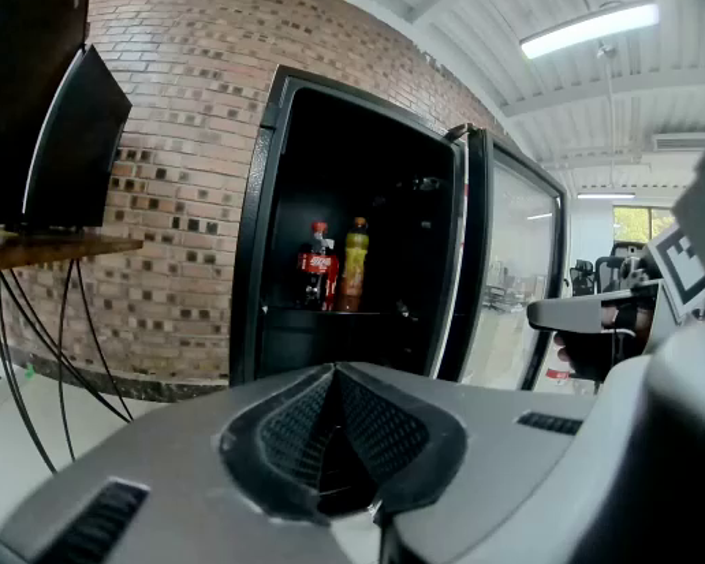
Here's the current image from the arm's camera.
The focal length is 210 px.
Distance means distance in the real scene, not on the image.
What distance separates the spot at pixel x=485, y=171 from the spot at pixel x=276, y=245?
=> Approximately 20.1 in.
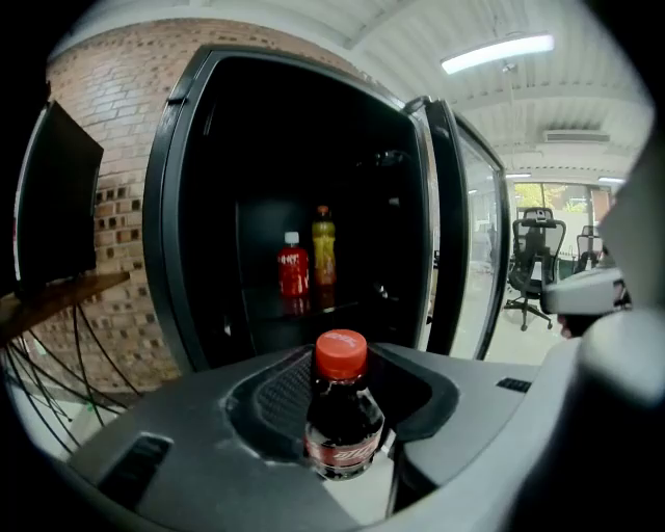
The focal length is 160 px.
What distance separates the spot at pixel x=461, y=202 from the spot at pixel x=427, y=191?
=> Approximately 2.5 in.
